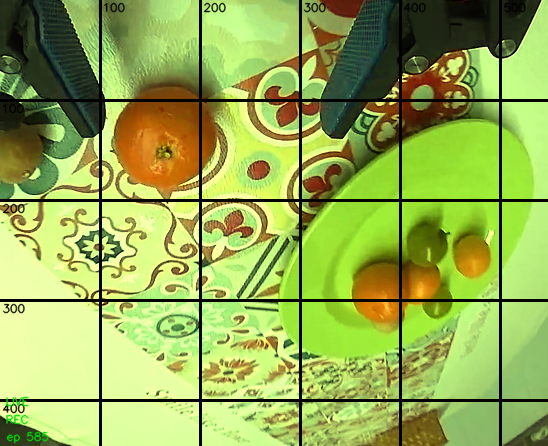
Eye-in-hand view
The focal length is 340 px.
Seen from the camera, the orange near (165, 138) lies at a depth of 11.5 cm.
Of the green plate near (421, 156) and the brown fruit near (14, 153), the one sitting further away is the green plate.
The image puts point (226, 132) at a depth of 15.4 cm.
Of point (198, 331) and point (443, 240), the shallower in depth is point (443, 240).
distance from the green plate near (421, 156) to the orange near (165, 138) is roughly 12.8 cm
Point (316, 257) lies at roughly 19.5 cm from the camera.
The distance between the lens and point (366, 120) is 16.7 cm.
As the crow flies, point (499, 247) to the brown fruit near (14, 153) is 33.6 cm.
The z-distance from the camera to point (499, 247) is 24.9 cm.
